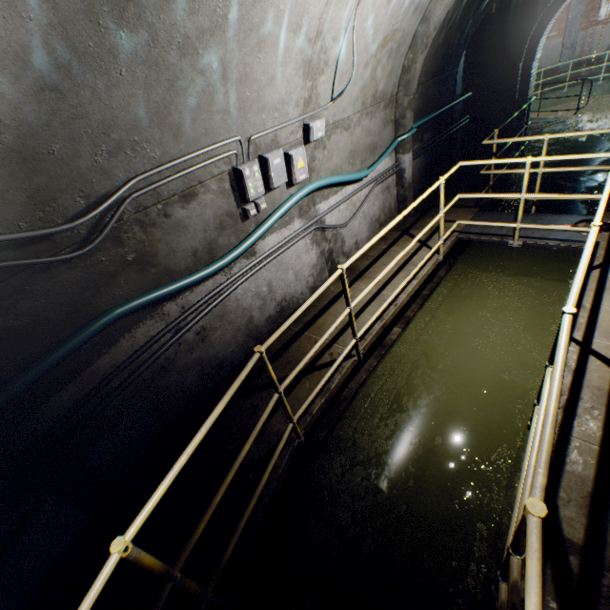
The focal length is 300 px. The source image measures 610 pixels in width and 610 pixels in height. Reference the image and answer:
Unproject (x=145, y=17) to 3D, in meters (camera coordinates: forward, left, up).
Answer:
(1.88, 0.98, 1.77)

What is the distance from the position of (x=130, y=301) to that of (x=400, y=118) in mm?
5362

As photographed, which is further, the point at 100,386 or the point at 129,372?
the point at 129,372

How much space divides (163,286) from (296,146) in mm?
2434

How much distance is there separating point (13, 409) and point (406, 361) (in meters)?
4.45

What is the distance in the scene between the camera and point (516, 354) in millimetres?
4359

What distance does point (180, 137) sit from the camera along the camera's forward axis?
2682mm

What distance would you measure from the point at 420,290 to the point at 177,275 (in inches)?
160

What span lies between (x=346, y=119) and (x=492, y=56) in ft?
26.3

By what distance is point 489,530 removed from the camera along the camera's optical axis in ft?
9.52

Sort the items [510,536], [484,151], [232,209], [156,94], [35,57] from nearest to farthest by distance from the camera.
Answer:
[35,57] < [510,536] < [156,94] < [232,209] < [484,151]

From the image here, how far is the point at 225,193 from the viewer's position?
11.1 feet

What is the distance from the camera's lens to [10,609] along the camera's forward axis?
2176mm

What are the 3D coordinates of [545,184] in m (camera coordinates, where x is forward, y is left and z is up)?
(8.38, -6.61, 3.31)

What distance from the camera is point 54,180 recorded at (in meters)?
2.04

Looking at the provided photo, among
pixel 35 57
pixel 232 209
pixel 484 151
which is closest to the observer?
pixel 35 57

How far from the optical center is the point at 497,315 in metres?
5.02

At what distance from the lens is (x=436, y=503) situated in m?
3.18

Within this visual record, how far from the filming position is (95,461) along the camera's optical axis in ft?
8.84

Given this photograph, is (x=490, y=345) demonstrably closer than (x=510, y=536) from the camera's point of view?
No

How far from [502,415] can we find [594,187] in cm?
751

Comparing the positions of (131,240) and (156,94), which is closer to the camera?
(156,94)

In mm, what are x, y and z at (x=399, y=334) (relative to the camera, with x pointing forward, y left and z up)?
(4891, -1521, -466)
